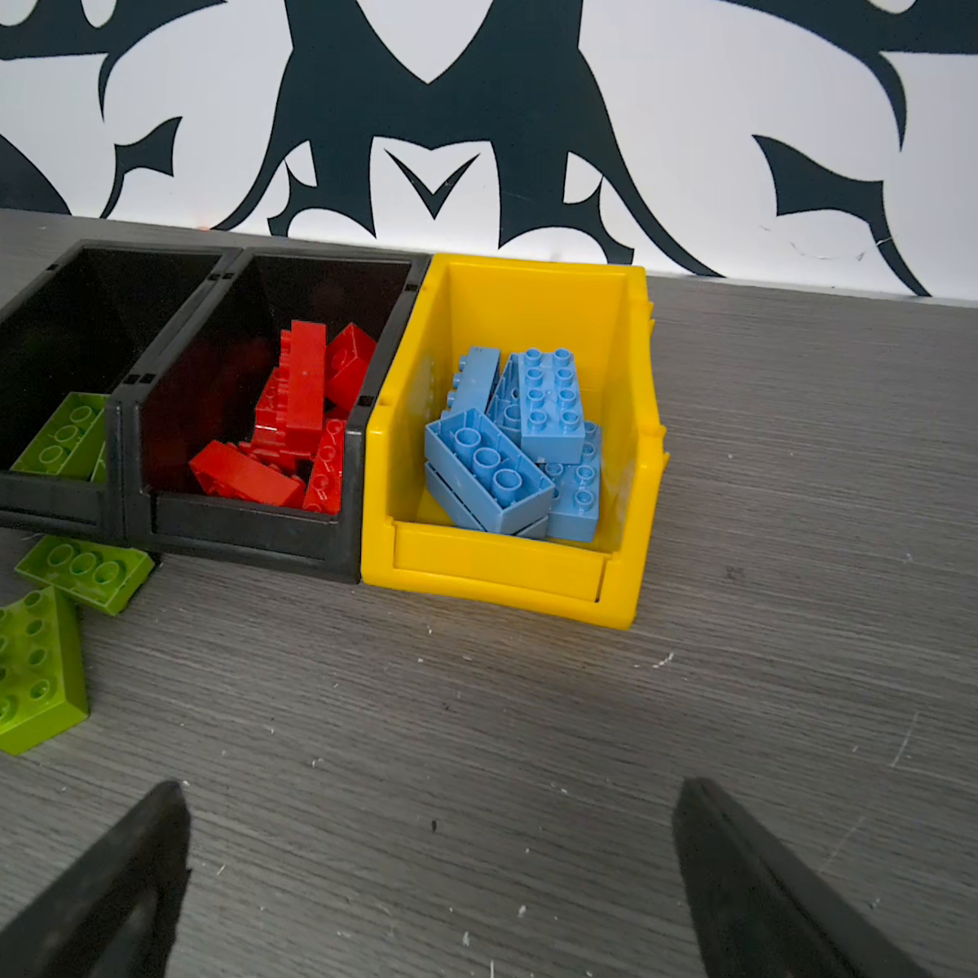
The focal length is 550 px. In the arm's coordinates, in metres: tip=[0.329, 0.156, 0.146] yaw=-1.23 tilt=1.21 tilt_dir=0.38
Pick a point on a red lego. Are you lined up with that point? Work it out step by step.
Red lego: pixel (229, 473)
Spot straight below the gripper: (474, 921)
Error right in the image ≈ -0.114 m
Error up in the image ≈ 0.174 m
Image right, in the arm's axes = (cos(yaw), sin(yaw)) = (cos(-1.23), sin(-1.23)) = (0.334, -0.942)
Image up, in the arm's axes = (-sin(yaw), cos(yaw)) = (0.942, 0.334)
Move = error right × image right + error up × image up = -0.114 × (0.334, -0.942) + 0.174 × (0.942, 0.334) = (0.126, 0.166) m
New position = tip + move = (0.329, 0.156) + (0.126, 0.166) = (0.455, 0.322) m
Length of the move = √(0.126² + 0.166²) = 0.208 m
Lined up (within 0.02 m)? 0.208 ≥ 0.02, so no
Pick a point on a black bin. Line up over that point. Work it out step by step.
Black bin: pixel (186, 409)
Spot straight below the gripper: (474, 921)
Error right in the image ≈ -0.135 m
Error up in the image ≈ 0.199 m
Image right, in the arm's axes = (cos(yaw), sin(yaw)) = (cos(-1.23), sin(-1.23)) = (0.334, -0.942)
Image up, in the arm's axes = (-sin(yaw), cos(yaw)) = (0.942, 0.334)
Move = error right × image right + error up × image up = -0.135 × (0.334, -0.942) + 0.199 × (0.942, 0.334) = (0.142, 0.194) m
New position = tip + move = (0.329, 0.156) + (0.142, 0.194) = (0.471, 0.350) m
Length of the move = √(0.142² + 0.194²) = 0.240 m
Already lined up (within 0.02 m)? 0.240 ≥ 0.02, so no
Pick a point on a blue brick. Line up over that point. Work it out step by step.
Blue brick: pixel (479, 463)
Spot straight below the gripper: (474, 921)
Error right in the image ≈ 0.014 m
Error up in the image ≈ 0.157 m
Image right, in the arm's axes = (cos(yaw), sin(yaw)) = (cos(-1.23), sin(-1.23)) = (0.334, -0.942)
Image up, in the arm's axes = (-sin(yaw), cos(yaw)) = (0.942, 0.334)
Move = error right × image right + error up × image up = 0.014 × (0.334, -0.942) + 0.157 × (0.942, 0.334) = (0.153, 0.039) m
New position = tip + move = (0.329, 0.156) + (0.153, 0.039) = (0.482, 0.195) m
Length of the move = √(0.153² + 0.039²) = 0.158 m
Already lined up (within 0.02 m)? 0.158 ≥ 0.02, so no
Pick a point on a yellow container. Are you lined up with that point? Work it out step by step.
Yellow container: pixel (500, 303)
Spot straight below the gripper: (474, 921)
Error right in the image ≈ 0.034 m
Error up in the image ≈ 0.267 m
Image right, in the arm's axes = (cos(yaw), sin(yaw)) = (cos(-1.23), sin(-1.23)) = (0.334, -0.942)
Image up, in the arm's axes = (-sin(yaw), cos(yaw)) = (0.942, 0.334)
Move = error right × image right + error up × image up = 0.034 × (0.334, -0.942) + 0.267 × (0.942, 0.334) = (0.263, 0.057) m
New position = tip + move = (0.329, 0.156) + (0.263, 0.057) = (0.592, 0.213) m
Length of the move = √(0.263² + 0.057²) = 0.269 m
Lined up (within 0.02 m)? 0.269 ≥ 0.02, so no
